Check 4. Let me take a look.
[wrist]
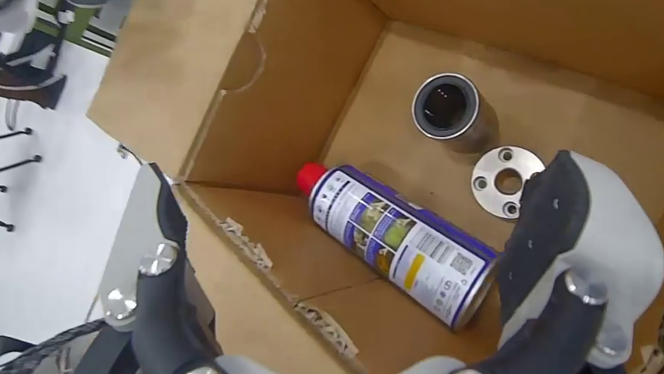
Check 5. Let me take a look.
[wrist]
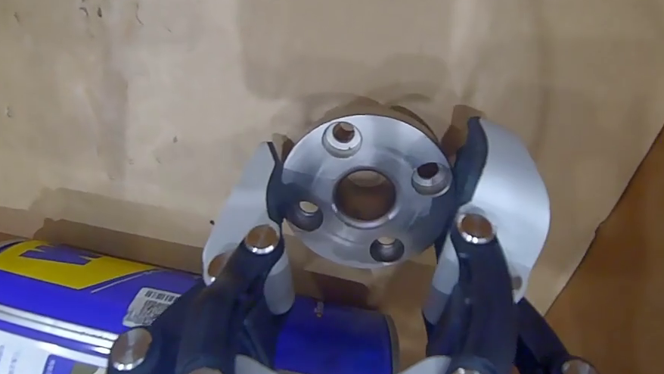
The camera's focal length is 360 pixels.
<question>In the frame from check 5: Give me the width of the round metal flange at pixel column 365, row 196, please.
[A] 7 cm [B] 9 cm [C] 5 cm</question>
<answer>[C] 5 cm</answer>
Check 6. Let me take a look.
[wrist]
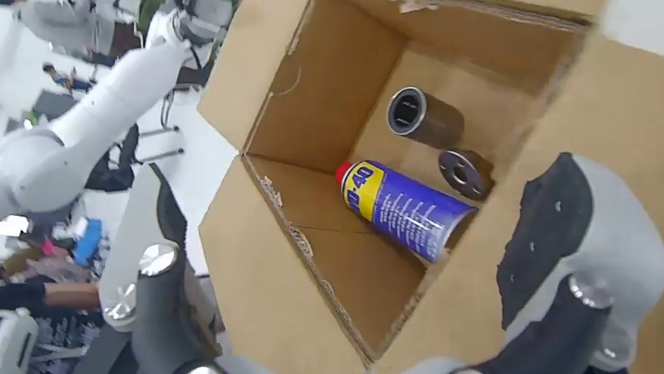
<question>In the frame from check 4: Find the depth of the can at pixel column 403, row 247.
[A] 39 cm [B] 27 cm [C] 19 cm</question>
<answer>[B] 27 cm</answer>
